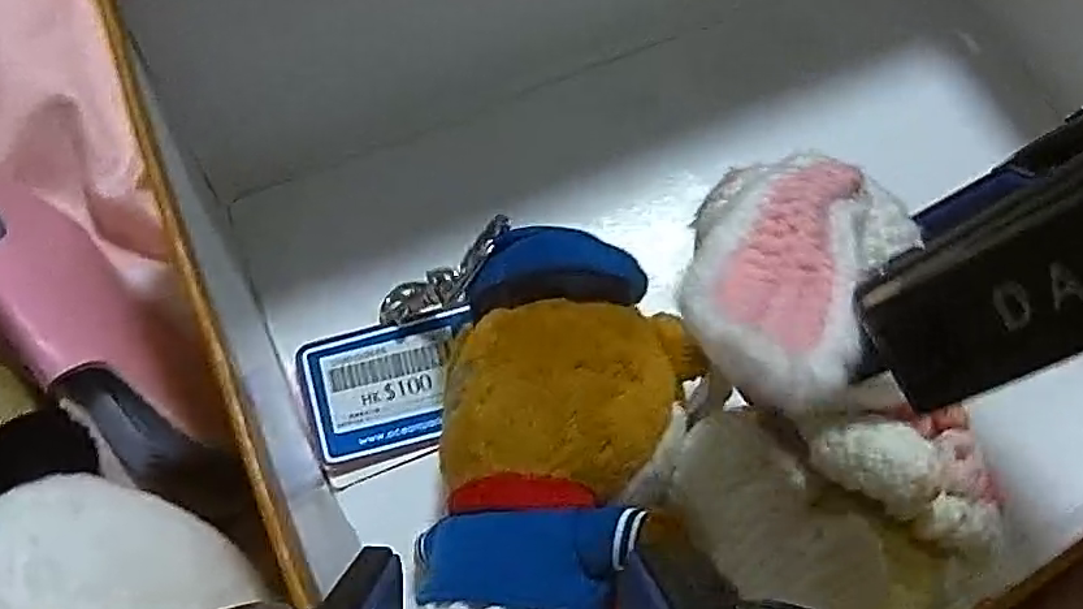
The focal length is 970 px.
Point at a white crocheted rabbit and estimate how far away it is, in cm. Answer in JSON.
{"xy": [789, 275], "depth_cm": 16.0}
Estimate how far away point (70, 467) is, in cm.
18.9
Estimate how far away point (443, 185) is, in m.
0.314
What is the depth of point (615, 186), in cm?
31.4
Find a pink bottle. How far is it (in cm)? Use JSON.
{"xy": [60, 303], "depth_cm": 21.2}
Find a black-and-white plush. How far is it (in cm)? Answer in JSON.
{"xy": [70, 564], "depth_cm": 15.5}
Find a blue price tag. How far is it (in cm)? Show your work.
Location: (376, 393)
Edges: (380, 328), (407, 449)
Apparent size = √((407 − 380)² + (449 − 328)²) = 124 px
True size ≈ 3.8 cm
Depth = focal length × true size ÷ apparent size = 970 × 3.8 ÷ 124 = 29.7 cm
